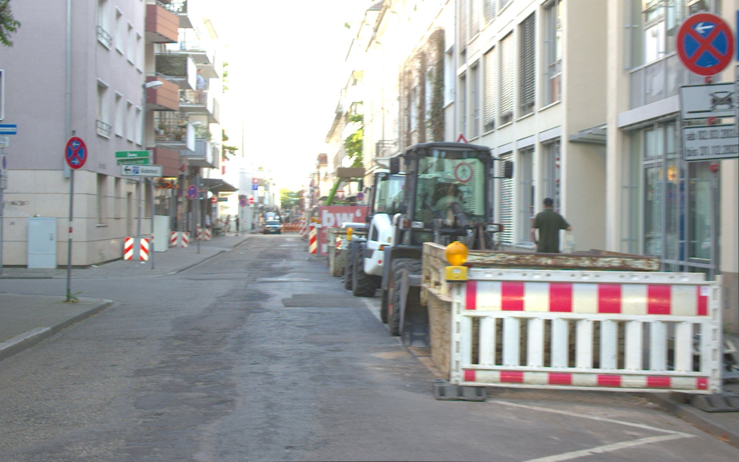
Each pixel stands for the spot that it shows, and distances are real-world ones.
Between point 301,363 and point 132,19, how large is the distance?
3333 centimetres

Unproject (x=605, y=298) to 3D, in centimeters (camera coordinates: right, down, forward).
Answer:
(197, 59, 1086)

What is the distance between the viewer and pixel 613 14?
27.7 m

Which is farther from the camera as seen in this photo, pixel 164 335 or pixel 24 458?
pixel 164 335

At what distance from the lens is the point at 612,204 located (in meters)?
27.7

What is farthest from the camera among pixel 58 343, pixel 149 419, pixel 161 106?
pixel 161 106

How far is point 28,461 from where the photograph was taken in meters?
8.12

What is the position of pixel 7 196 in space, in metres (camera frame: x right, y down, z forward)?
(-10.21, -0.86, 37.42)

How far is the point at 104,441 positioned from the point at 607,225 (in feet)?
66.2

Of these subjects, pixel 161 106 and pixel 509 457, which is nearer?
pixel 509 457

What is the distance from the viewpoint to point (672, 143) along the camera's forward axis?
69.3ft

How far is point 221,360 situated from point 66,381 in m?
2.15

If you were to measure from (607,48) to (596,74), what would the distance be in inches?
22.9

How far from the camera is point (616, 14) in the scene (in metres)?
27.6

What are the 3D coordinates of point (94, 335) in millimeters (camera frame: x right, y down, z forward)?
(-3528, 1412, 17087)

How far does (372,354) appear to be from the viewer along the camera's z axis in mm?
14289

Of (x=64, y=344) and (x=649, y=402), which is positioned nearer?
(x=649, y=402)

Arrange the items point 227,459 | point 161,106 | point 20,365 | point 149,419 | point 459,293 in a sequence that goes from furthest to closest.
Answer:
point 161,106, point 20,365, point 459,293, point 149,419, point 227,459

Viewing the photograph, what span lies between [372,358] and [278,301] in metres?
9.27

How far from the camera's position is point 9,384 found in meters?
12.0

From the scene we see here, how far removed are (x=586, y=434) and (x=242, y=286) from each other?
1867cm

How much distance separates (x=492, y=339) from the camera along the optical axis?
38.4 feet

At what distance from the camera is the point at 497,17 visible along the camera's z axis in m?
40.1
